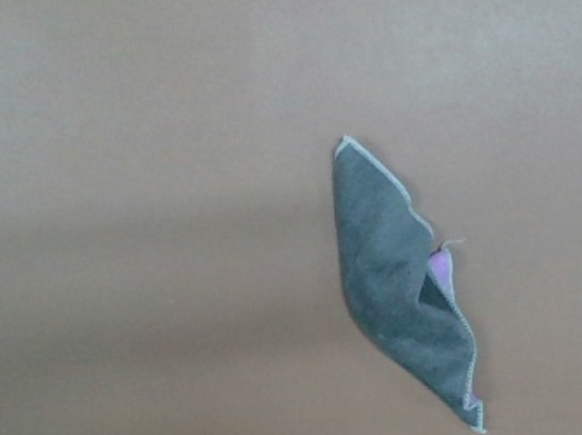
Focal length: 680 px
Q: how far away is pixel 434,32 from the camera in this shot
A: 58.0 cm.
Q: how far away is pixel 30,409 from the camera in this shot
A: 68.7 cm.
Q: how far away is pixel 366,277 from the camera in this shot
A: 61.4 cm.
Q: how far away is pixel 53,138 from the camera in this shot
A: 64.1 cm.
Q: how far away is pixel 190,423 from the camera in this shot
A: 67.0 cm.
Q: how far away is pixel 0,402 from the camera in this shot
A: 69.0 cm.
